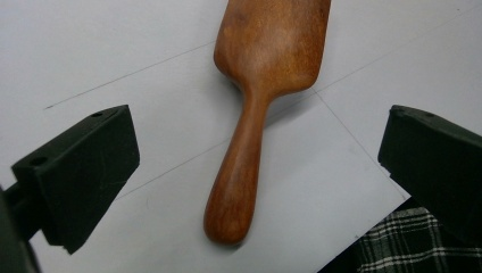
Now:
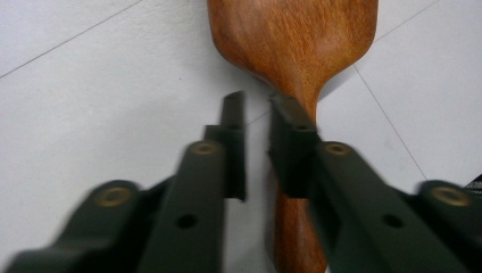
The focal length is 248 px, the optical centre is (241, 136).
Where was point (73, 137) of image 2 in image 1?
hidden
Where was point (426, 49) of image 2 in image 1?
[372, 89]
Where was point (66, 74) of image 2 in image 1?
[121, 94]
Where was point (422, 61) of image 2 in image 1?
[370, 97]
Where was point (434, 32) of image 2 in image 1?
[375, 79]
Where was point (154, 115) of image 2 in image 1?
[175, 121]
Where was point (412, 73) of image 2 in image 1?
[363, 103]
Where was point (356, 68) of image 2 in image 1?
[320, 98]
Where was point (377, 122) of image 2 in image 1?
[341, 134]
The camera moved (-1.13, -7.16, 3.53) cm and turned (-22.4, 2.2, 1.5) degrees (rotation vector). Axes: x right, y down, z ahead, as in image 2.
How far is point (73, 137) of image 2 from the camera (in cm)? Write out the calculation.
Match in image 1: hidden, so can't triangulate
Depth ≈ 13.4 cm
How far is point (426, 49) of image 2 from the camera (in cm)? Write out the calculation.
Match in image 1: (372, 89)
Lens distortion: small
Corrected for the turn = (372, 89) rotated by (22.4, -2.2, -1.5) degrees = (379, -28)
Parallax in y = -28 − 49 = -77 px
Pixels from centre = -28 − 136 = -164 px
Depth = (focal length × move down − pixels from centre × move ahead) ÷ parallax = (248 × (-7.16) − (-164) × 3.53) ÷ (-77) = (-1775.68 − (-578.92)) ÷ (-77) = -1196.76 ÷ (-77) = 15.5 cm
